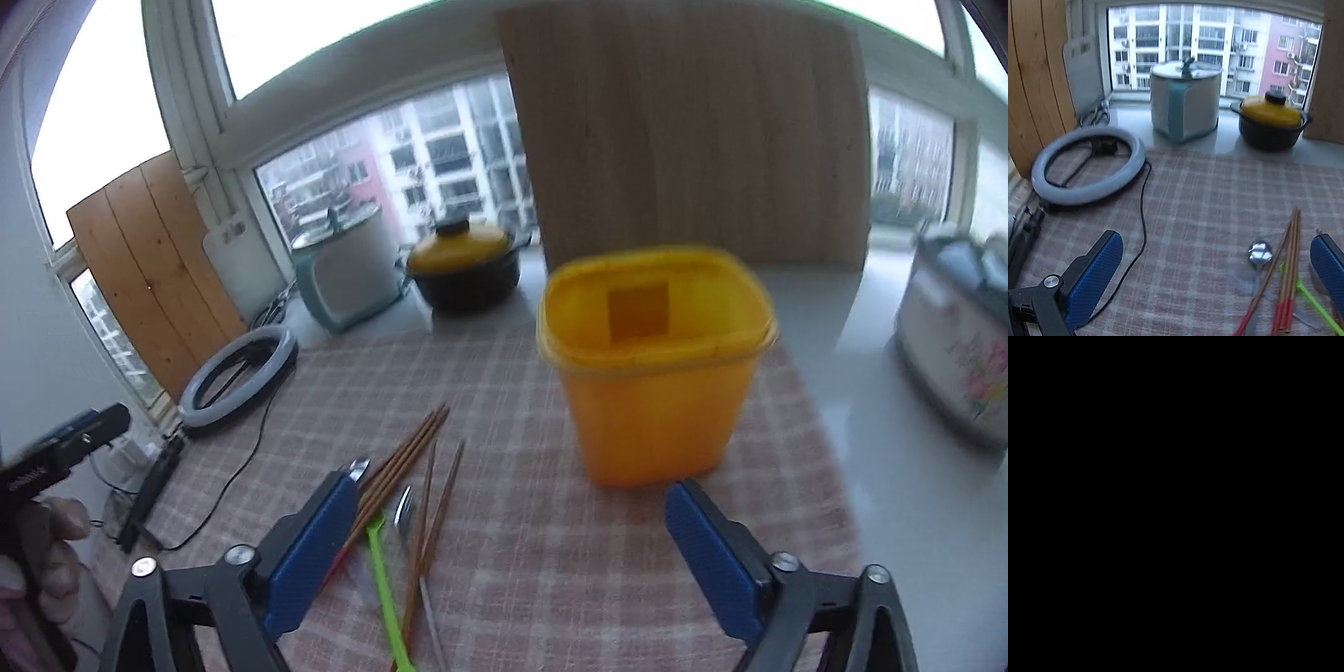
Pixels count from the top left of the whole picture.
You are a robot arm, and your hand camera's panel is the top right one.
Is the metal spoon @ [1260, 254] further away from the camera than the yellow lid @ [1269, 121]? no
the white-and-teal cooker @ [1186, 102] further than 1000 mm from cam no
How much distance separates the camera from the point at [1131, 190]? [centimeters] 40.8 cm
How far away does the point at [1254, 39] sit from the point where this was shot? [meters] 0.549 m
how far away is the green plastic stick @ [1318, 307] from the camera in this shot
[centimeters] 21.1 cm
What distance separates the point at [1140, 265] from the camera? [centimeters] 29.4 cm
